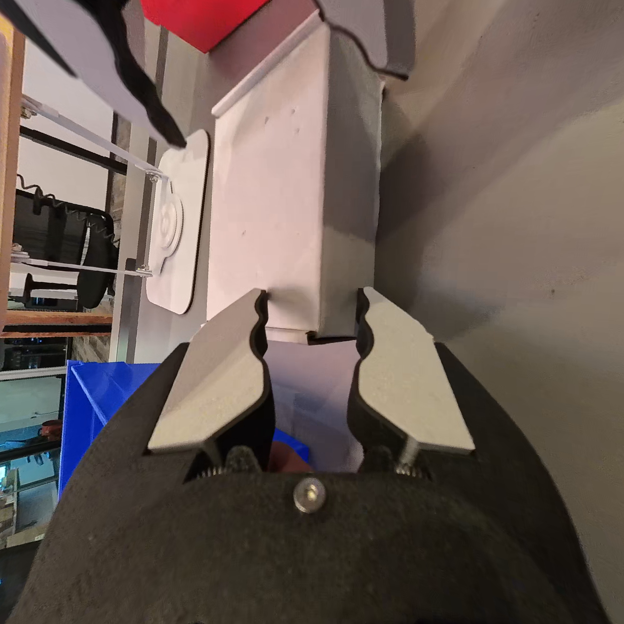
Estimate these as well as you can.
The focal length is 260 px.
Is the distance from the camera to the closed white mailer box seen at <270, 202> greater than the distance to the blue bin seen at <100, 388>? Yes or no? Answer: No
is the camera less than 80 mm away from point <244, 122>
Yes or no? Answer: No
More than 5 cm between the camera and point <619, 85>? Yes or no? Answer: Yes
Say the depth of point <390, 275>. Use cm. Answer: 15 cm
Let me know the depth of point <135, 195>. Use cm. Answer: 50 cm
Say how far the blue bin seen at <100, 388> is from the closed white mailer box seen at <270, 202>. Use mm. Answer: 217 mm
